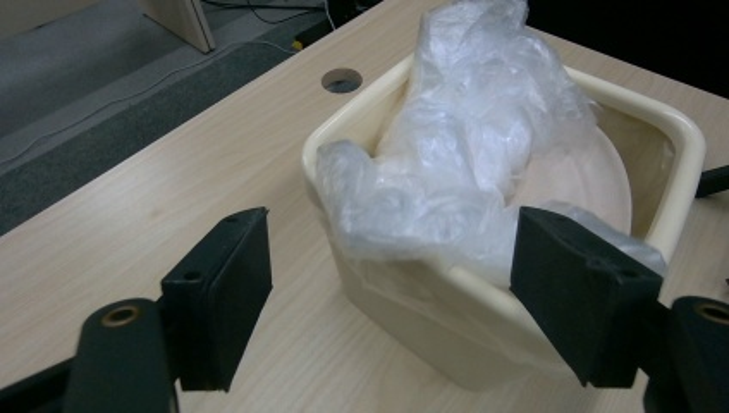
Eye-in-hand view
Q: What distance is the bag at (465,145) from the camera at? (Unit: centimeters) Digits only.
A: 17.8
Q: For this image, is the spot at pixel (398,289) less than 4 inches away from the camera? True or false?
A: False
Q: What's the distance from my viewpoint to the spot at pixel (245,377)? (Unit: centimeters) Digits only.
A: 26.2
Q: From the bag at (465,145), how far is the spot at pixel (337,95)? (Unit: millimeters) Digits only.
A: 287
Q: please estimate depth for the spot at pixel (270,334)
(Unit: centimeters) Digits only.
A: 27.9
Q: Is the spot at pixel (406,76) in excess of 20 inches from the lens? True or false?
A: False
